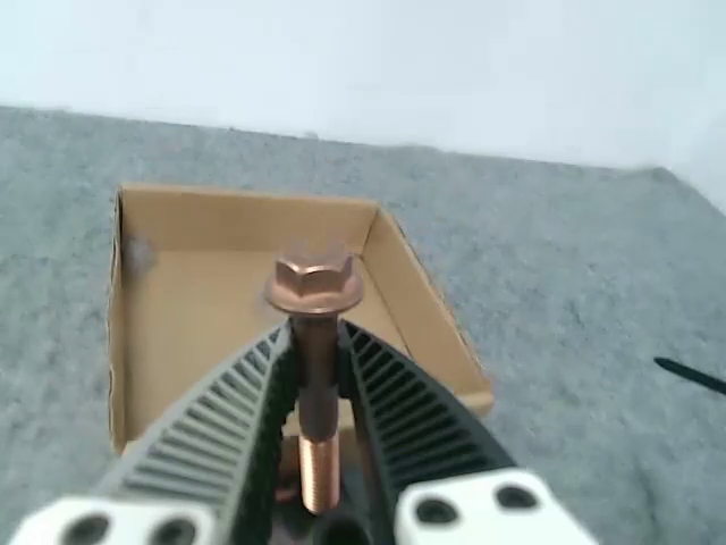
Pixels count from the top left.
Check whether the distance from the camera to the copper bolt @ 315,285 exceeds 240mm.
No
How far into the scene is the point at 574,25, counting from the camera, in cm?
The camera is 54.1cm from the point at 574,25.
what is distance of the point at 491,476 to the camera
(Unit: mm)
It's roughly 78mm from the lens.
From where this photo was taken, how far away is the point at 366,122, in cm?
It's 55.0cm away.
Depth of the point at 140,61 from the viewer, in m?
0.451m or so.
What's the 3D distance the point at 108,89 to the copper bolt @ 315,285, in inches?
~17.5in
